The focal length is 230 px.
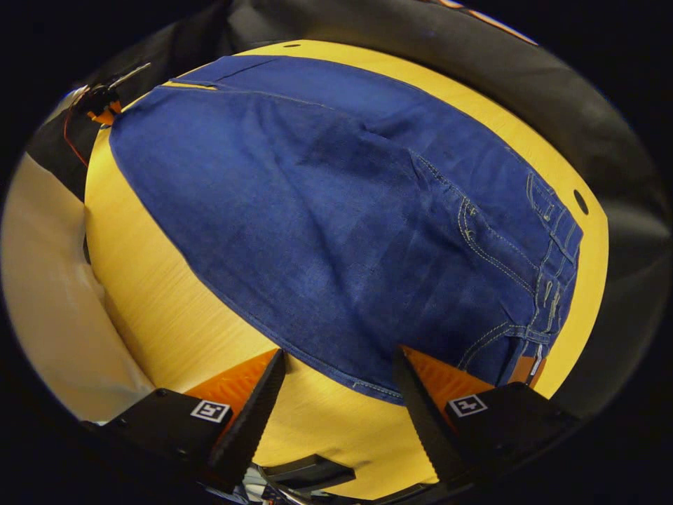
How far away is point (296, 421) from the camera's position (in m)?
0.130

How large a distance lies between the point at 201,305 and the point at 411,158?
9.18 inches

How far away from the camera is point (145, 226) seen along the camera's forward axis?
6.36 inches

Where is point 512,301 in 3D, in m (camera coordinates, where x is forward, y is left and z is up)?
(0.147, -0.154, -0.047)

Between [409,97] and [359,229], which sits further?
[409,97]

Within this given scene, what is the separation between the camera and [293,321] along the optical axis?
143 millimetres

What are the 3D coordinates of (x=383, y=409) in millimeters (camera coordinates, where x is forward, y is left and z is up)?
(135, -38, -142)

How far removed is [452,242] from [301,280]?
0.396ft

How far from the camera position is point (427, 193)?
0.173 meters

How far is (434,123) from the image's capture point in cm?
21.4

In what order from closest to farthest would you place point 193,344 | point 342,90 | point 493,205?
point 193,344, point 493,205, point 342,90

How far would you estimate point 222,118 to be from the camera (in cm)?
19.5

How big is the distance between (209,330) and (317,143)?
20.2 cm

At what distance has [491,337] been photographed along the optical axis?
0.451ft

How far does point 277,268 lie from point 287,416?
139 millimetres

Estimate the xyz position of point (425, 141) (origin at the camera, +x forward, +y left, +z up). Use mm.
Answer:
(199, -95, 135)

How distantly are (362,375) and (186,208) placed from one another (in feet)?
0.684

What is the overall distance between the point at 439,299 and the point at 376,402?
0.105m

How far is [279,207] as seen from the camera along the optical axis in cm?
16.5

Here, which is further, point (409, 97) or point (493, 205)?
point (409, 97)

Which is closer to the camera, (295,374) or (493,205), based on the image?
(295,374)

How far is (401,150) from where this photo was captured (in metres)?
0.189

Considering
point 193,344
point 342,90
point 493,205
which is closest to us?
point 193,344
